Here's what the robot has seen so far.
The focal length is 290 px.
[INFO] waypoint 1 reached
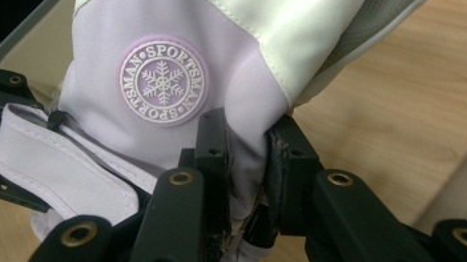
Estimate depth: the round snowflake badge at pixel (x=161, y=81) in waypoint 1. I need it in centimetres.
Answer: 9.1
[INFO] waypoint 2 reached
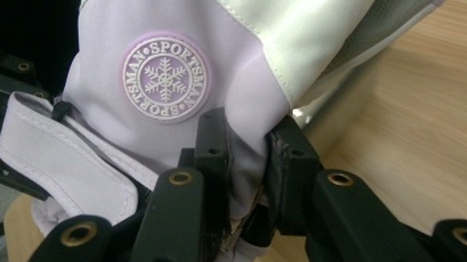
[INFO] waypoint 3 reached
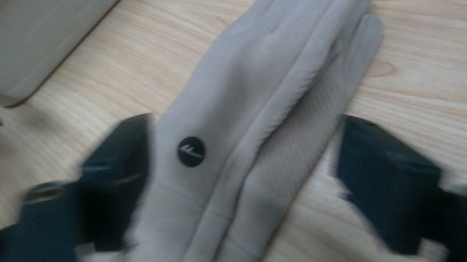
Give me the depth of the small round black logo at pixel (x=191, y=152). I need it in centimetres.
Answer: 14.5
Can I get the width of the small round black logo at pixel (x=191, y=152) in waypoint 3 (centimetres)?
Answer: 1.4
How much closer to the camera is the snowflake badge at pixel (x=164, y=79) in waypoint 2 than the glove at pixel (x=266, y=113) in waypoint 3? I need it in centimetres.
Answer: 6.4
